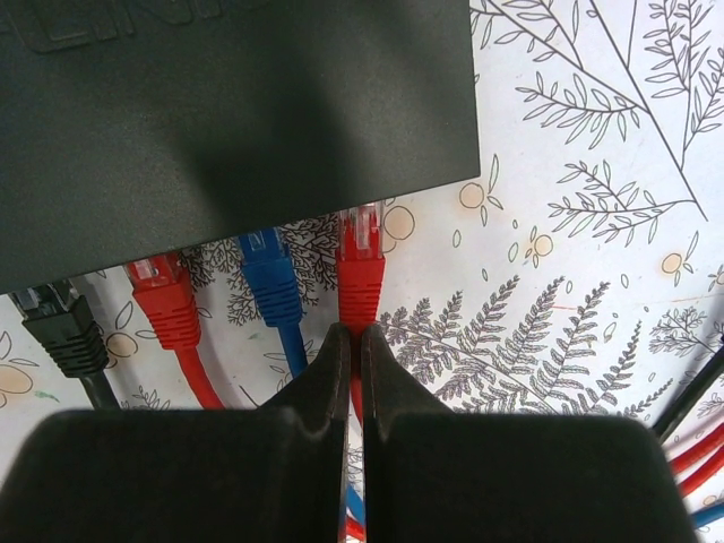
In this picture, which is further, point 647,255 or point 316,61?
point 647,255

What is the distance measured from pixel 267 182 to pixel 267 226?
0.011 metres

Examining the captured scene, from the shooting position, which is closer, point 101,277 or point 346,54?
point 346,54

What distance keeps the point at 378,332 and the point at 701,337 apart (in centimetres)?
15.0

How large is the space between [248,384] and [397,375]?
0.078 meters

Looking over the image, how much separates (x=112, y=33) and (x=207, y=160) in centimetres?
2.7

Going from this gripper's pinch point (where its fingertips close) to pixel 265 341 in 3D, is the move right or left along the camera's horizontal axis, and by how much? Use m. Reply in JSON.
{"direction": "left", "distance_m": 0.031}

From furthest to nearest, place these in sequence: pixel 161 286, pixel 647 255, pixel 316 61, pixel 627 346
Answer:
1. pixel 627 346
2. pixel 647 255
3. pixel 161 286
4. pixel 316 61

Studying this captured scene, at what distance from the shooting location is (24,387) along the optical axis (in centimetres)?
14.1

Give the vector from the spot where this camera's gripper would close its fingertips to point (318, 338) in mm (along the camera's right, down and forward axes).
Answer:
(-14, 2, 3)

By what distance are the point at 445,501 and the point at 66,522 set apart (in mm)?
26

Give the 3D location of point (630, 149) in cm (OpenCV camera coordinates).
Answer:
(8.5, -4.0, 14.0)

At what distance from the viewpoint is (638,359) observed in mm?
185

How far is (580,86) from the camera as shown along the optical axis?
0.418 ft

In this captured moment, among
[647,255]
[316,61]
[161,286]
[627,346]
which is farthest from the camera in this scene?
[627,346]

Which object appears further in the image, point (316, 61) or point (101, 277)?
point (101, 277)

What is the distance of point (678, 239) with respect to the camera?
0.160 m

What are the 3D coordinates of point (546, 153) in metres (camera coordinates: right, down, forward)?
(0.056, -0.038, 0.135)

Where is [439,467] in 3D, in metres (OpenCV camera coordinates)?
(0.006, 0.014, 0.032)

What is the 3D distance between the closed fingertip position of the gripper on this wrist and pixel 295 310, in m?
0.030

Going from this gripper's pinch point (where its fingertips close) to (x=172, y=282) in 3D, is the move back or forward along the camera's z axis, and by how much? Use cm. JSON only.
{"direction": "back", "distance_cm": 3.0}

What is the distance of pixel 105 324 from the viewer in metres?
0.136

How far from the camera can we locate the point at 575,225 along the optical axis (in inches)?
5.87

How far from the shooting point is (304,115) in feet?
0.307

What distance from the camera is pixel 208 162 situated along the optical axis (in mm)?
94

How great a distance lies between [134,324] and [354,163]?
8.8 cm

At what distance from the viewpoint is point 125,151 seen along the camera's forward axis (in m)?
0.090
